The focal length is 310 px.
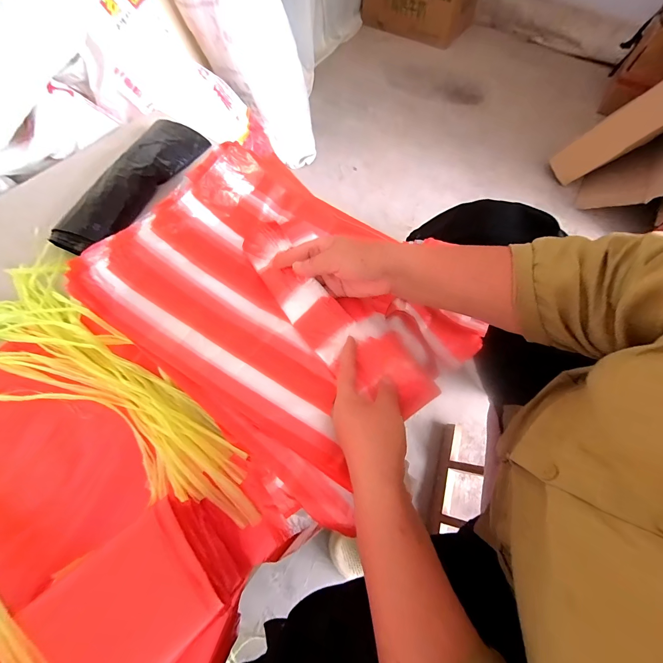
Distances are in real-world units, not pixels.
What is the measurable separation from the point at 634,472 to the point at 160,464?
1.453 ft

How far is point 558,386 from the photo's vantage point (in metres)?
0.376

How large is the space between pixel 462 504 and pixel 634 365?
641 mm

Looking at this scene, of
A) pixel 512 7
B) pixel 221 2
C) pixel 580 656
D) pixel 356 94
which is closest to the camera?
pixel 580 656

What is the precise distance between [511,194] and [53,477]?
1624mm

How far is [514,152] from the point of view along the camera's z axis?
55.96 inches

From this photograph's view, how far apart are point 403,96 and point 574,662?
194.7cm

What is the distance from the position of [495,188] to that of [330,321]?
1.299 meters

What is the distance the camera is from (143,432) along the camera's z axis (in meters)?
0.379

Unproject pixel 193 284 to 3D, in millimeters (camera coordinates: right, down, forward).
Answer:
(-180, -61, 398)

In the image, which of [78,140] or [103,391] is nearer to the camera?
[103,391]

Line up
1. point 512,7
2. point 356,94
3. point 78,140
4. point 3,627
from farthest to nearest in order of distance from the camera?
1. point 512,7
2. point 356,94
3. point 78,140
4. point 3,627

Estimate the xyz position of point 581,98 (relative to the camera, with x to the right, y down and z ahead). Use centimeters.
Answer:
(125.2, -116.6, 153.3)

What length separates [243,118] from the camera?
97.7 cm

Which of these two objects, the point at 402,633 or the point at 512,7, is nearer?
the point at 402,633

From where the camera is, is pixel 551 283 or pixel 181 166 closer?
pixel 551 283

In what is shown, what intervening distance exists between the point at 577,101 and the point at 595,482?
2.089 m

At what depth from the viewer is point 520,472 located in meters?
0.292

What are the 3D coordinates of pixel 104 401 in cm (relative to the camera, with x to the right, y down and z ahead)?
(-28.9, 8.9, 38.9)

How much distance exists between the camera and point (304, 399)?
360mm

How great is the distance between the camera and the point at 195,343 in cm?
37.2

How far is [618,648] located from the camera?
169 millimetres

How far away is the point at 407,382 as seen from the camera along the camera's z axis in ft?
1.176
